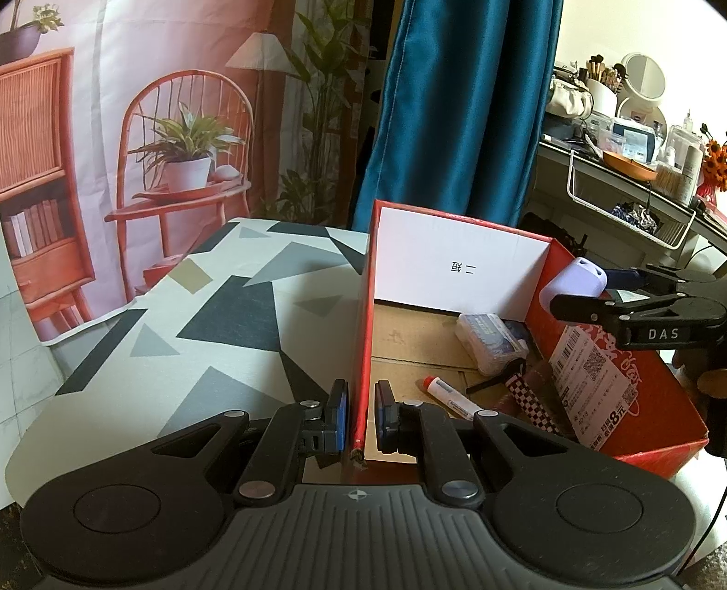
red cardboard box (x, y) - (641,392)
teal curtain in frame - Yes.
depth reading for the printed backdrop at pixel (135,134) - 63.2 cm.
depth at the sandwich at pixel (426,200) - No sandwich in view.
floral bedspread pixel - Not in the image.
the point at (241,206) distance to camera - 100.4 cm.
